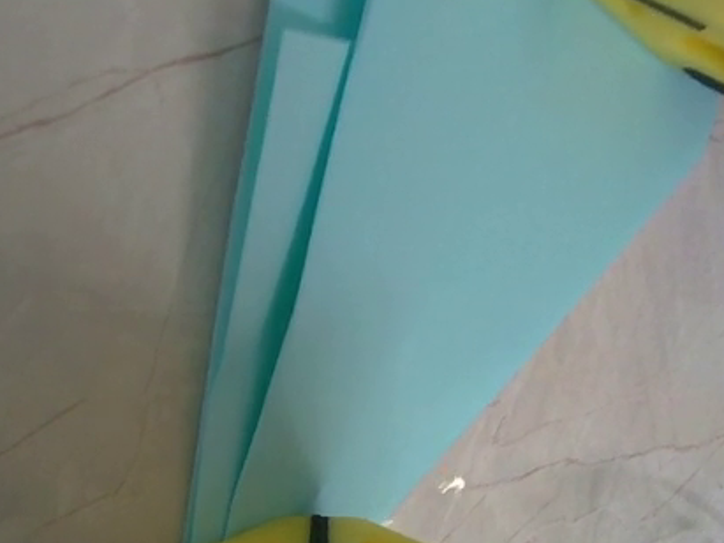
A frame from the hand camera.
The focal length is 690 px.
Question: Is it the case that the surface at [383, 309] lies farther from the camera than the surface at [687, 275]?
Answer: No.

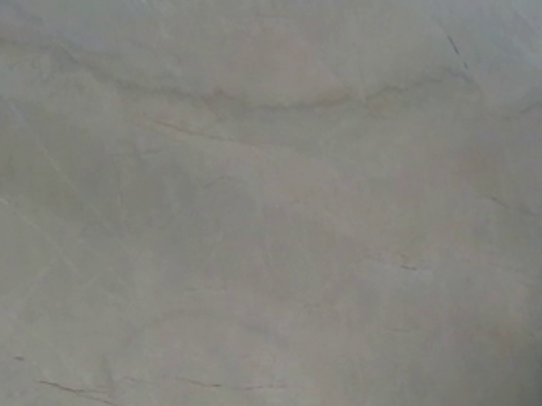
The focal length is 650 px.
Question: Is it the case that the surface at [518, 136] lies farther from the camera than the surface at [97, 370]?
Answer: Yes.

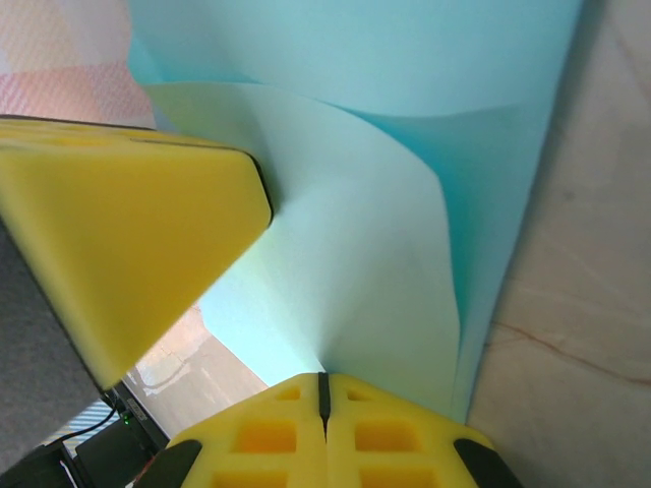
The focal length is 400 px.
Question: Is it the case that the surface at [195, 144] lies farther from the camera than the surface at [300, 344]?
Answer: No.

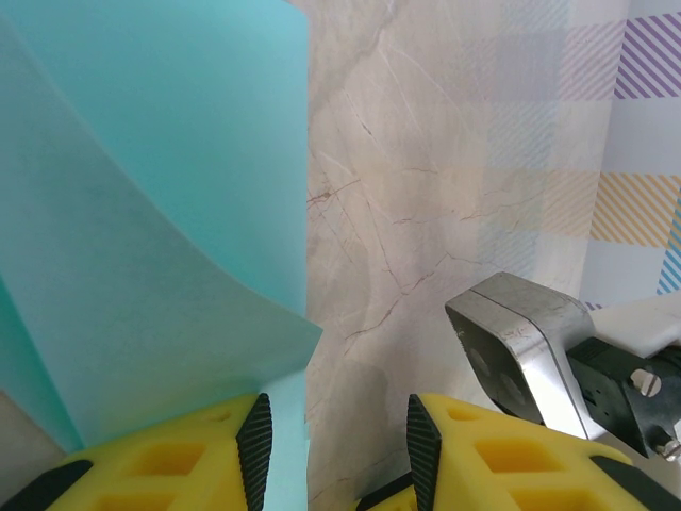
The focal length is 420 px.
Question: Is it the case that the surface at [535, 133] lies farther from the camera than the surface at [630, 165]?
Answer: No.

